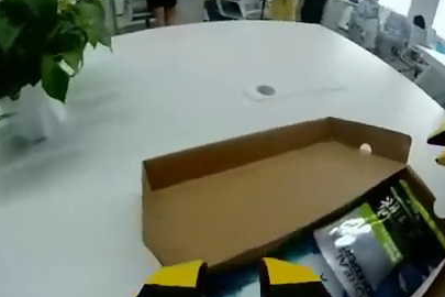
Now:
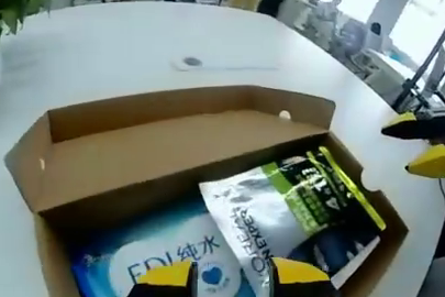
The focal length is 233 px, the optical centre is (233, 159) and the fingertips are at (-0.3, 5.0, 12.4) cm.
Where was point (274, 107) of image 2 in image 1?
[353, 138]
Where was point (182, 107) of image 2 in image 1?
[271, 147]
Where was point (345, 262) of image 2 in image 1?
[419, 284]
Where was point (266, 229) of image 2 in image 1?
[364, 264]
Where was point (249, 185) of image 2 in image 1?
[350, 226]
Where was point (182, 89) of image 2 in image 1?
[268, 130]
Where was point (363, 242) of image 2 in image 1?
[433, 265]
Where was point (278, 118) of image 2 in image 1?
[359, 150]
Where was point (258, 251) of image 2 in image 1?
[359, 283]
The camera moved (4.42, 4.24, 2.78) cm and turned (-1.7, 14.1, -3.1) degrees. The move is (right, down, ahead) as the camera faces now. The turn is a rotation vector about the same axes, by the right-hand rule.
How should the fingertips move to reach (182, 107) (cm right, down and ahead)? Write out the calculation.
Same point in image 1: (271, 147)
Lens distortion: small
Without the rotation = (271, 147) rotated by (1.7, -14.1, 3.1) degrees = (214, 141)
Parallax in y = 141 − 107 = 34 px
Pixels from centre = 141 − 159 = -18 px
Depth = (focal length × move down − pixels from centre × move ahead) ÷ parallax = (233 × 4.24 − (-18) × 2.78) ÷ 34 = (987.92 − (-50.04)) ÷ 34 = 1037.96 ÷ 34 = 30.5 cm
Right of the camera ≈ -6.9 cm
Down from the camera ≈ -7.0 cm
From the fingertips = (right, down, depth) − fingertips = (-6.9, -7.0, 30.5) − (-0.3, 5.0, 12.4) = (-6.6, -12.0, 18.1) cm
If I closed now, would that point be between the fingertips? no
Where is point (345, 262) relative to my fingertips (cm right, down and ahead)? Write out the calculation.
Same point in image 1: (419, 284)
Lens distortion: too large to triangulate
Estimated depth ≈ 17.2 cm
Right of the camera ≈ 9.8 cm
Down from the camera ≈ 9.0 cm
From the fingertips = (right, down, depth) − fingertips = (9.8, 9.0, 17.2) − (-0.3, 5.0, 12.4) = (10.1, 4.0, 4.8) cm
If I closed now, would that point be between the fingertips? no
